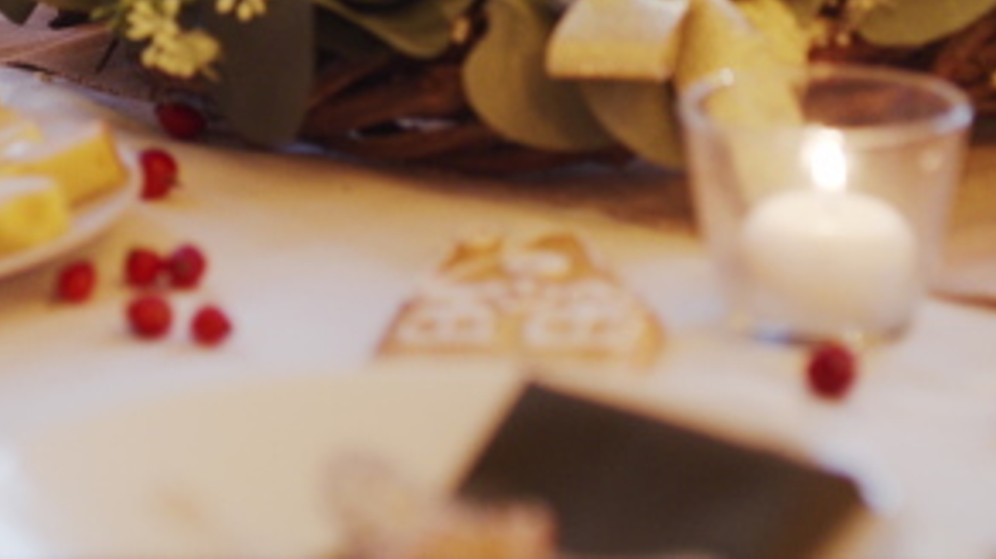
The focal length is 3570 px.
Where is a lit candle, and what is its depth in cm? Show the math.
Location: (830, 253)
Edges: (779, 192), (891, 328)
Size in pixels = sqrt((891 - 779)**2 + (328 - 192)**2) = 176 px
Actual size ~ 4.4 cm
Distance from the camera = focal length * actual size / size in pixels = 3570 * 4.4 / 176 = 89.3 cm
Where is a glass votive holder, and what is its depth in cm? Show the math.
Location: (823, 192)
Edges: (793, 339), (851, 66)
Size in pixels = sqrt((851 - 793)**2 + (339 - 66)**2) = 279 px
Actual size ~ 6.9 cm
Distance from the camera = focal length * actual size / size in pixels = 3570 * 6.9 / 279 = 88.3 cm
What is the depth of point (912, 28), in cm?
99.9
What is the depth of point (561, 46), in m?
0.965
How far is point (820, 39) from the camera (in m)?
1.010
